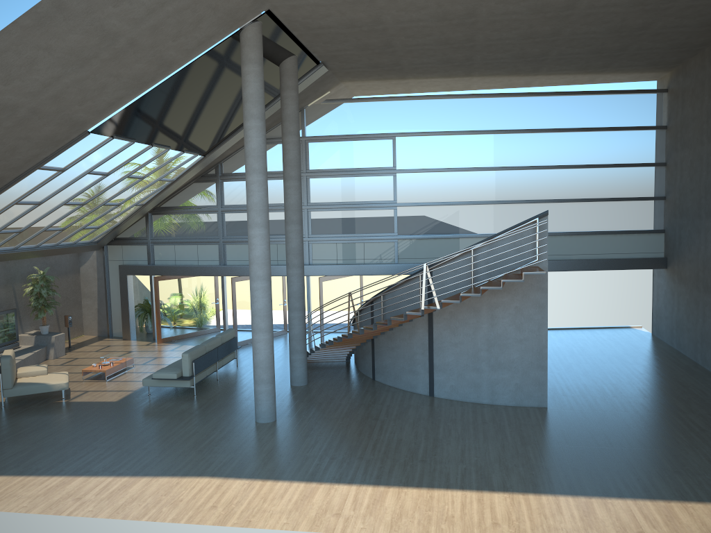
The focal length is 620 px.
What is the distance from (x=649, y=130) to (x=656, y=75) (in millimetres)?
1501

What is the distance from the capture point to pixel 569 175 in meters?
16.5

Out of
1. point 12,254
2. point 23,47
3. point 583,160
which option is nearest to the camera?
point 23,47

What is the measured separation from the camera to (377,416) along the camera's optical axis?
11.2 m

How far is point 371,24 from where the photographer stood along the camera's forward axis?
11.3m

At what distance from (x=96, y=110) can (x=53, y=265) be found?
928 cm

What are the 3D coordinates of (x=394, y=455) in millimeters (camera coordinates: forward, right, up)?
(9333, 584, -2868)

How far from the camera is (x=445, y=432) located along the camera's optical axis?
10.2 metres

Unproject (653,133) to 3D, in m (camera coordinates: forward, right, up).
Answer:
(16.41, 7.95, 3.54)

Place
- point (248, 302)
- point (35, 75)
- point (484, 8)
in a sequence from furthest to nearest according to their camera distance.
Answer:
point (248, 302) > point (484, 8) > point (35, 75)

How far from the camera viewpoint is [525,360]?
37.3 ft

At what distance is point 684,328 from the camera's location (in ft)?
49.8

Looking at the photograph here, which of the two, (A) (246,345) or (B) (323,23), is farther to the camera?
(A) (246,345)

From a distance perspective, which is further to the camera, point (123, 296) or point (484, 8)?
point (123, 296)

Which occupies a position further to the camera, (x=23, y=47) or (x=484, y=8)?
(x=484, y=8)

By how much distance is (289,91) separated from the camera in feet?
41.6

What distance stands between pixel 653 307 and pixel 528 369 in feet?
26.8

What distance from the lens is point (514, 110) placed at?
1634 cm

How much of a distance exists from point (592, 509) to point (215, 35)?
895 centimetres

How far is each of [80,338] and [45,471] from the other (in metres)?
10.8

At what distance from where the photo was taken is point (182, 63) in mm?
10472

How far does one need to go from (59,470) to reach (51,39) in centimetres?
606

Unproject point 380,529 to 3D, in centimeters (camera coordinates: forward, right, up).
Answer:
(718, 29, -307)
